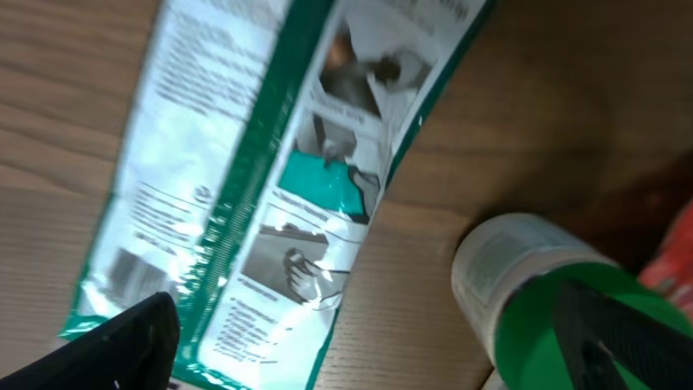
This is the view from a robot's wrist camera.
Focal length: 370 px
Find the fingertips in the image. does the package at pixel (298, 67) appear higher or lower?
Higher
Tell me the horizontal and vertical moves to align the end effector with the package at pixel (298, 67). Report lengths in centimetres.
2.5 centimetres left, then 4.9 centimetres up
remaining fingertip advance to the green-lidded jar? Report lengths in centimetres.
About 5.9 centimetres
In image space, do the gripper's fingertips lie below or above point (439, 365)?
Above
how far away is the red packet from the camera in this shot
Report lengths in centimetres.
About 18.8 centimetres
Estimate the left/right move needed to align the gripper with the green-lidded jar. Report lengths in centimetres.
7.0 centimetres right
